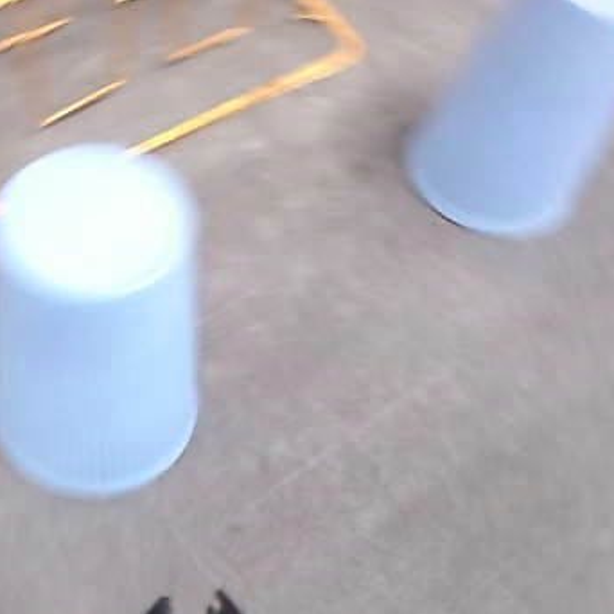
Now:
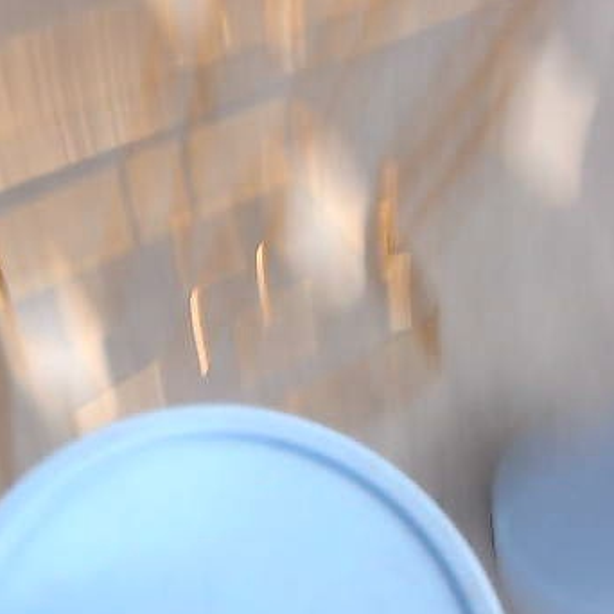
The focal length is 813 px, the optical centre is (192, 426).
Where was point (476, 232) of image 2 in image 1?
out of view
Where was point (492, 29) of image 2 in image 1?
out of view
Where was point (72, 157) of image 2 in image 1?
out of view
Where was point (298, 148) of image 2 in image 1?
out of view
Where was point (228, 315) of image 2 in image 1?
[152, 29]
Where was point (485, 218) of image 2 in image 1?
out of view
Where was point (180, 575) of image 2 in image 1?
out of view
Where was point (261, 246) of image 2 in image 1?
out of view
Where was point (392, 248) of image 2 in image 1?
out of view
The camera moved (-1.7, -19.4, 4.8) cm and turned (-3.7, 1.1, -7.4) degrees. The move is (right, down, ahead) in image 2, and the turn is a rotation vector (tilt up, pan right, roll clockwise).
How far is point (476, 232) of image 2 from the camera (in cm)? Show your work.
In image 1: out of view, so can't triangulate
Estimated depth ≈ 42.7 cm
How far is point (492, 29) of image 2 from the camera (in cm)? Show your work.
In image 1: out of view, so can't triangulate
Estimated depth ≈ 48.5 cm
